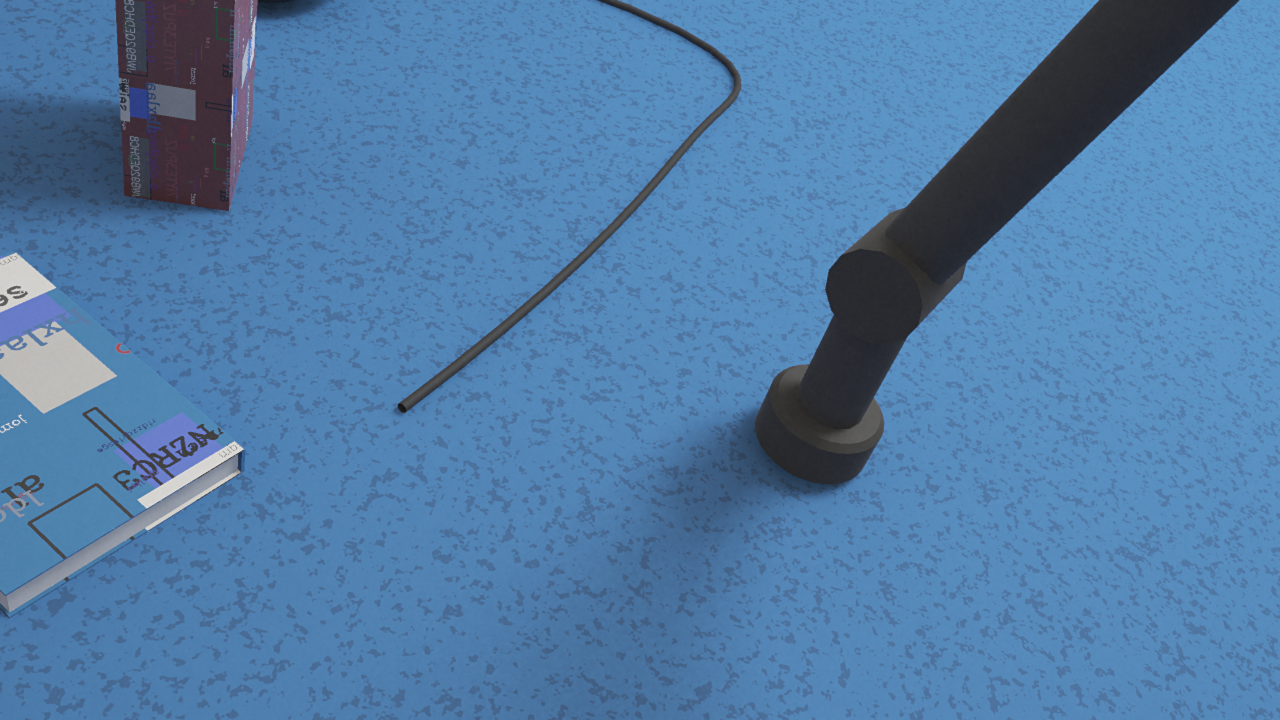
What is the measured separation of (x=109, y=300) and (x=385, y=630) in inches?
10.00

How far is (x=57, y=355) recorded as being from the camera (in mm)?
601

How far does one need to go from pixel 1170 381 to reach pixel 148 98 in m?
0.69

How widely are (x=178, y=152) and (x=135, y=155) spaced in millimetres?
25

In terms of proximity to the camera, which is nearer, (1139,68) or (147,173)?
(1139,68)

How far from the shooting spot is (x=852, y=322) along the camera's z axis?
2.047ft

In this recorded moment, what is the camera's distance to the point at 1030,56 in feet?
3.90

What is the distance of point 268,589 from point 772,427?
0.942 feet

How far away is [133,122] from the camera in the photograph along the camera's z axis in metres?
0.69

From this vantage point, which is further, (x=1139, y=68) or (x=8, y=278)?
(x=8, y=278)

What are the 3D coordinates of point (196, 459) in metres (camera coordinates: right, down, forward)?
(-0.212, 0.048, 0.578)

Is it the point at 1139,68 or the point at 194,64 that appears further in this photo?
the point at 194,64

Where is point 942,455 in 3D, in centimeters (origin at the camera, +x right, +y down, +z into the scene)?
(18.5, 5.9, 74.1)

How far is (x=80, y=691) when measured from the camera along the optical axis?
502mm

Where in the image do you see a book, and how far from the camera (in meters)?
(86,441), 0.569 meters

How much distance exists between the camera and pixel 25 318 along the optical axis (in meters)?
0.61

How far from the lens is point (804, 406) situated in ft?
2.24

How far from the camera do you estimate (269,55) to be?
2.828ft
